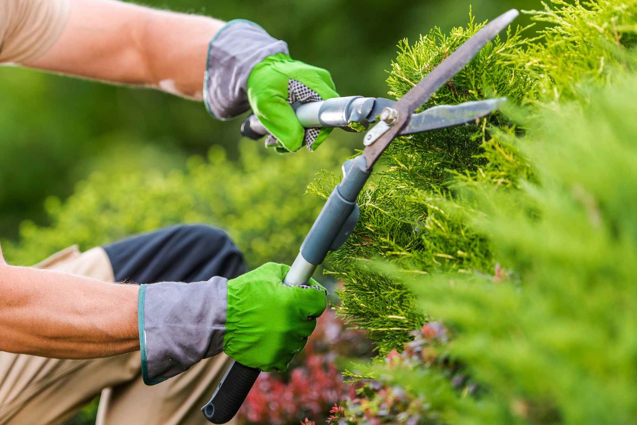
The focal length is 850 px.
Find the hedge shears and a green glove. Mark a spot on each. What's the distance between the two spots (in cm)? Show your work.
Hedge shears: at (360, 172), depth ≈ 88.7 cm
Green glove: at (225, 321), depth ≈ 96.5 cm
Offset across the image ≈ 22.3 cm
Depth offset = 96.5 − 88.7 = 7.8 cm
Distance = √(offset across the image² + depth offset²) = √(22.3² + 7.8²) = 23.6 cm
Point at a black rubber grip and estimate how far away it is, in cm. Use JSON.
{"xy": [230, 393], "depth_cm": 100.0}
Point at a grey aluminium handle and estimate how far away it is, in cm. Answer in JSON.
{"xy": [297, 275], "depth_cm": 96.6}
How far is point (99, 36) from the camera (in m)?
1.323
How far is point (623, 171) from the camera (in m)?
0.636
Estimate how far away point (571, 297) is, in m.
0.630
